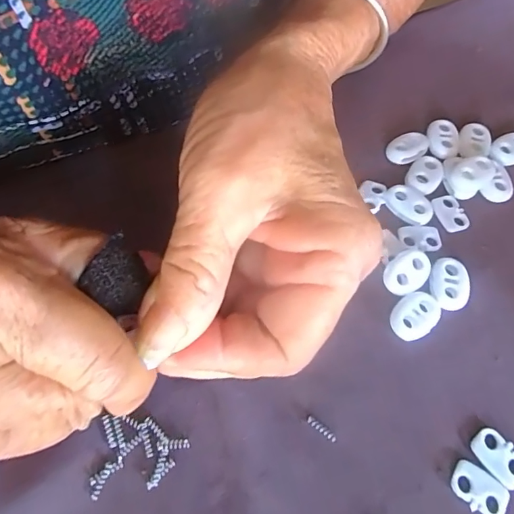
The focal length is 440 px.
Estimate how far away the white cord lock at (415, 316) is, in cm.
18.1
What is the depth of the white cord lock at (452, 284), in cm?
18.6
